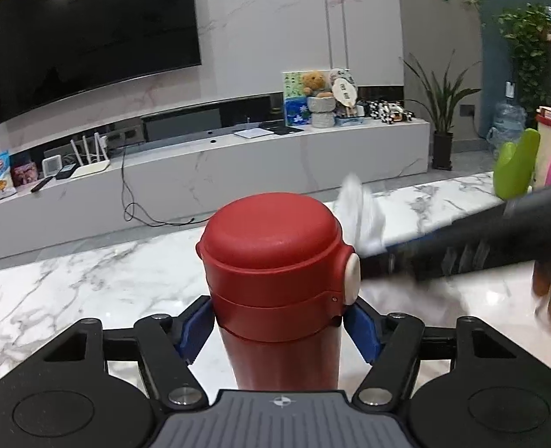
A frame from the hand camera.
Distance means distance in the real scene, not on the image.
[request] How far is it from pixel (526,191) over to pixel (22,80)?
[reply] 1885 mm.
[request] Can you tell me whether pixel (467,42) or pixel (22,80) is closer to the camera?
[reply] Pixel (22,80).
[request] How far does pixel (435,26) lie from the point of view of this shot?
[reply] 1544 mm.
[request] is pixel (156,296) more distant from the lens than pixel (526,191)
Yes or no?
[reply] No.
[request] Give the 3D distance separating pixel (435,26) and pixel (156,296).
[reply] 2087 mm.
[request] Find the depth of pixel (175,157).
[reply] 1322 mm.
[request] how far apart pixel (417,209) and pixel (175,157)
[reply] 1095 mm.
